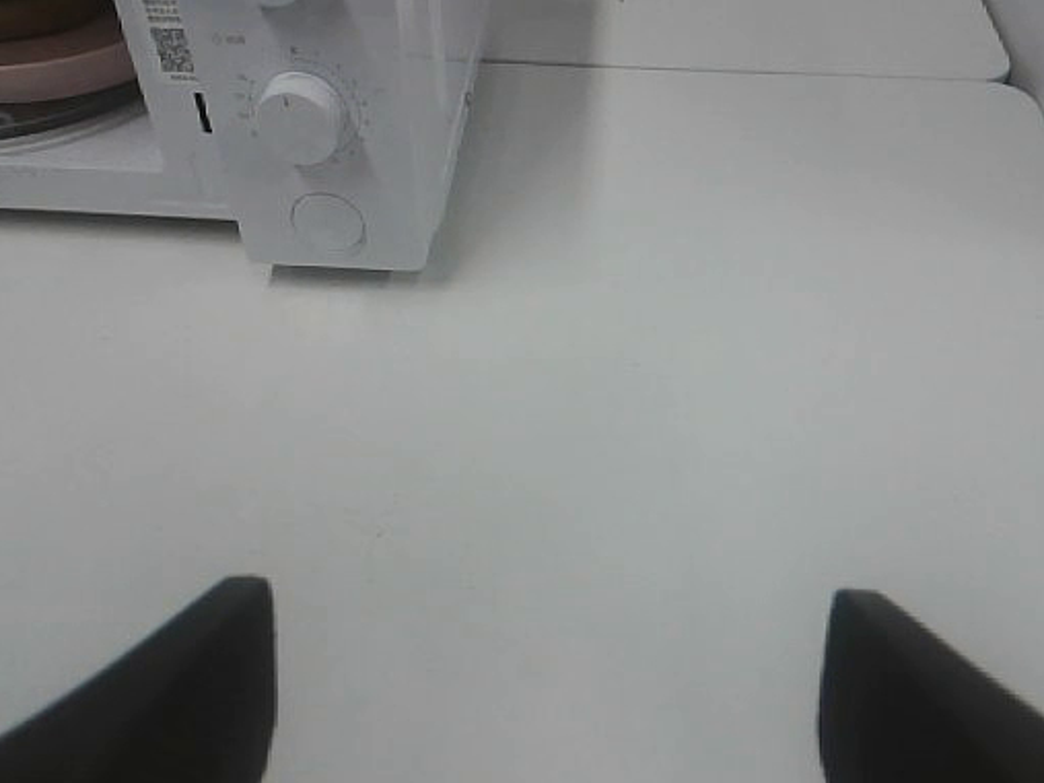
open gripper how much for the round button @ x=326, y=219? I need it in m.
~0.035 m.
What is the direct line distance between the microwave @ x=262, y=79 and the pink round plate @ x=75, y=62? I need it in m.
~0.151 m.
